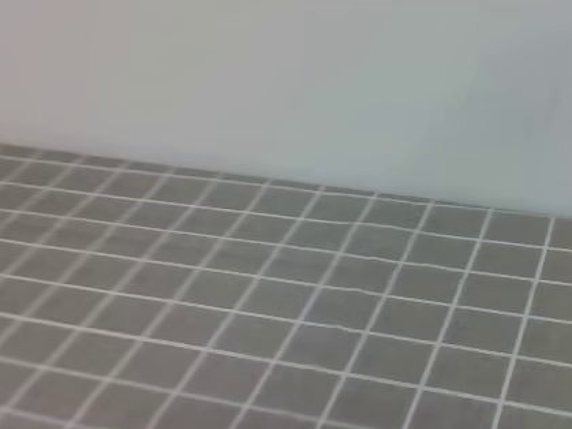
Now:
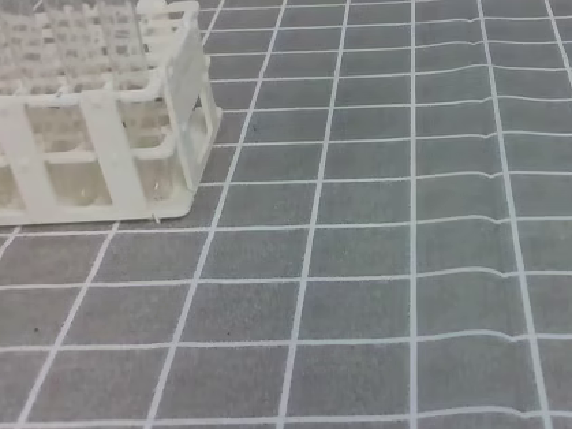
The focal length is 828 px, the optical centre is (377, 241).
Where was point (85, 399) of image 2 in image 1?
out of view
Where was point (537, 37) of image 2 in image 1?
out of view
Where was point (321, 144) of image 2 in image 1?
out of view
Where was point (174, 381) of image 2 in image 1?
out of view
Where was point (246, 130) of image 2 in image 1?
out of view
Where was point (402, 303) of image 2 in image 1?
out of view
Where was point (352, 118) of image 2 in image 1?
out of view
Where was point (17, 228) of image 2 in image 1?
out of view
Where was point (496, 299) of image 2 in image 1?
out of view
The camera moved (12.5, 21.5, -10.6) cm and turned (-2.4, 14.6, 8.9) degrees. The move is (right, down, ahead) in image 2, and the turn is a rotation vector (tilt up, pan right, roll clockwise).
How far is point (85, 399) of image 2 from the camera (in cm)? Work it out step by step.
Same point in image 1: out of view, so can't triangulate
Depth ≈ 31.0 cm
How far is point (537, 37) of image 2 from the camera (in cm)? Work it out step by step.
Same point in image 1: out of view, so can't triangulate
Depth ≈ 54.2 cm
